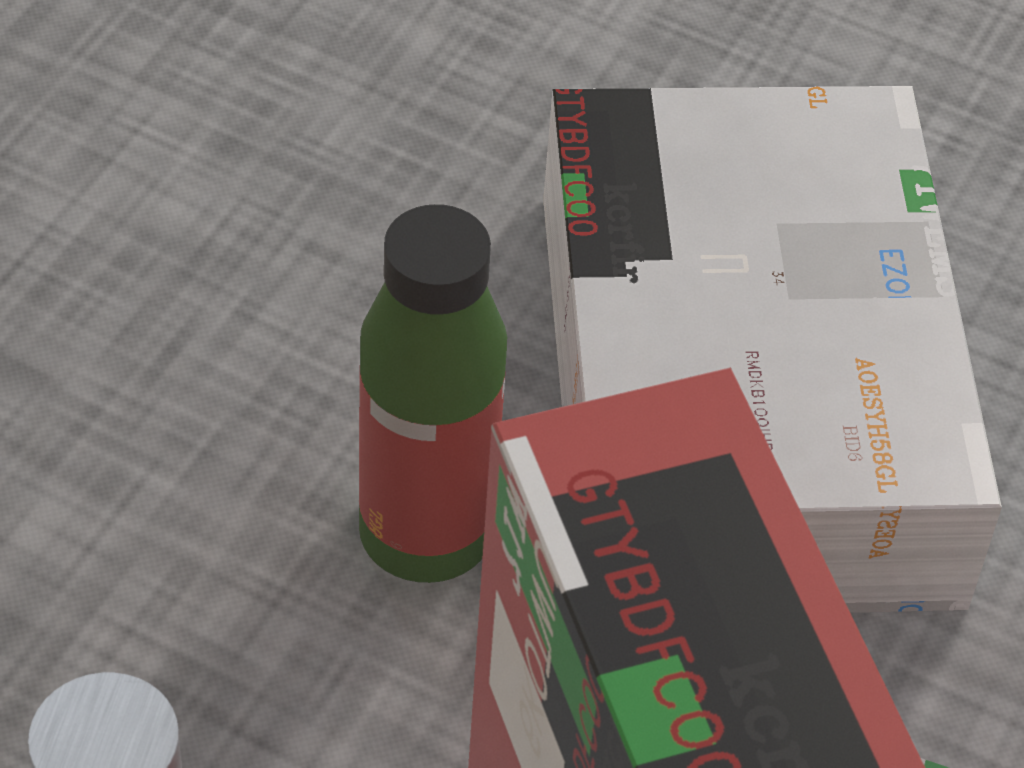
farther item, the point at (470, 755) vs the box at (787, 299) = the box at (787, 299)
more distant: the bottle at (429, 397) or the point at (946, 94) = the point at (946, 94)
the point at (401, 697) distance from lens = 0.820 m
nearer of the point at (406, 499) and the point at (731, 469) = the point at (731, 469)
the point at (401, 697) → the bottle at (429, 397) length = 0.104 m
